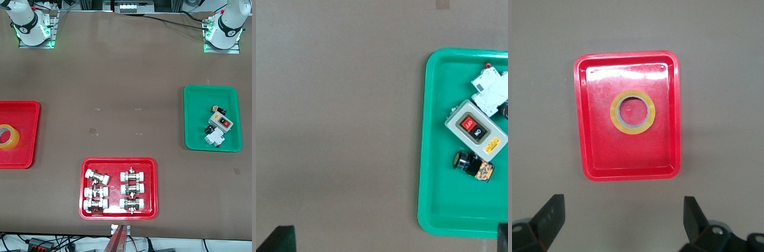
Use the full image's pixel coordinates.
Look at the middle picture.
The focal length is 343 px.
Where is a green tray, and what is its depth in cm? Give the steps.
Pixel: (435, 150)
Edge pixels: (492, 238), (503, 51)
Apparent size = √((503 - 492)² + (238 - 51)²) = 187 px
Actual size ≈ 33.0 cm
Depth = focal length × actual size / apparent size = 343 × 33.0 / 187 = 60.5 cm
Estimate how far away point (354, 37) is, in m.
0.604
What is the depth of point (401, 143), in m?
0.621
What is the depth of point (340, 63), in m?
0.609
